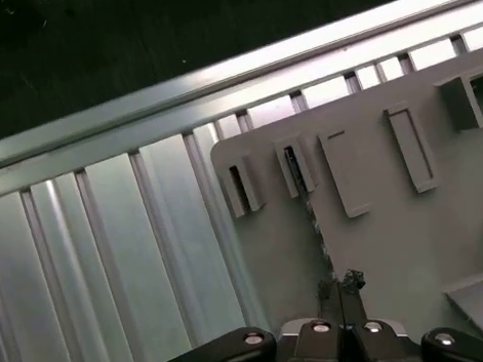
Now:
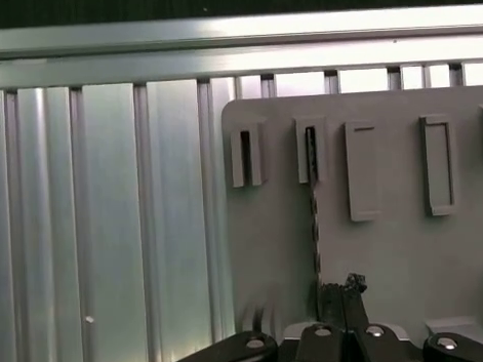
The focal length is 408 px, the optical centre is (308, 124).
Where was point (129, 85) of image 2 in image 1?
[125, 155]
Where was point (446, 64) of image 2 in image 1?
[394, 56]
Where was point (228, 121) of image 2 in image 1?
[217, 162]
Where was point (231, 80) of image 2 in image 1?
[211, 125]
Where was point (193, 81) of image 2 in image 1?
[178, 136]
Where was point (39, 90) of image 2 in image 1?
[49, 182]
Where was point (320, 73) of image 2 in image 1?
[286, 96]
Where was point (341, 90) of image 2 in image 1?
[309, 106]
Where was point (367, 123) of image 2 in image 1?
[337, 129]
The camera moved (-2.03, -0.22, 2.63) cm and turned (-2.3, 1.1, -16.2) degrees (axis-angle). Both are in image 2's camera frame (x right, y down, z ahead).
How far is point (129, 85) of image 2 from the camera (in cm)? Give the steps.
In image 1: (125, 155)
Lens distortion: small
Without the rotation = (125, 155) rotated by (2.3, -1.1, 16.2) degrees = (116, 85)
Shift in x = 116 - 129 = -13 px
Pixels from centre = 116 - 308 = -192 px
Depth = (focal length · move right - pixels from centre · move ahead) / shift = (408 · (-2.03) - (-192) · 2.63) / (-13) = (-828.24 - (-504.96)) / (-13) = -323.28 / (-13) = 24.9 cm
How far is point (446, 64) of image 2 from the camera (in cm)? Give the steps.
In image 1: (394, 56)
Lens distortion: small
Without the rotation = (394, 56) rotated by (2.3, -1.1, 16.2) degrees = (404, 65)
Shift in x = 404 - 446 = -42 px
Pixels from centre = 404 - 308 = 96 px
Depth = (focal length · move right - pixels from centre · move ahead) / shift = (408 · (-2.03) - 96 · 2.63) / (-42) = (-828.24 - 252.48) / (-42) = -1080.72 / (-42) = 25.7 cm
